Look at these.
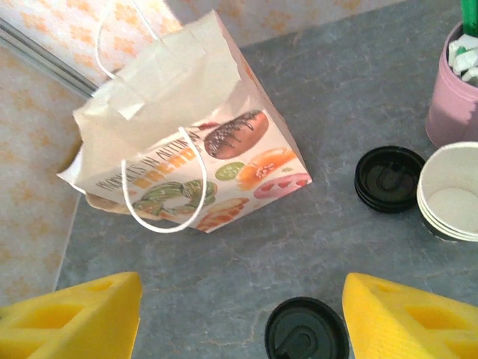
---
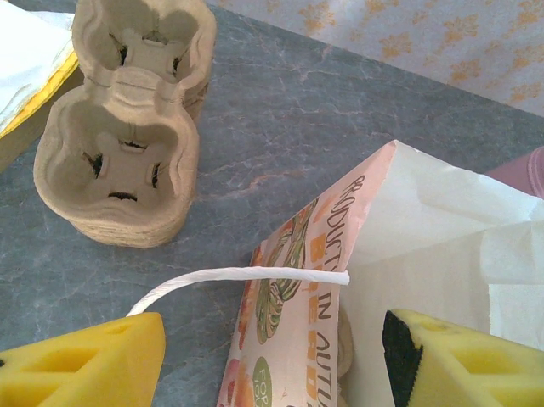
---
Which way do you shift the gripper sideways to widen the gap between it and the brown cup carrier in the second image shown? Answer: Right.
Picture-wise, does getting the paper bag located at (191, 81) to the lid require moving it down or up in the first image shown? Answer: Down.
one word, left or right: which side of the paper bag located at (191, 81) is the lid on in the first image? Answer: Right.
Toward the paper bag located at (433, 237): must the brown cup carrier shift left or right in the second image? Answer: Right.
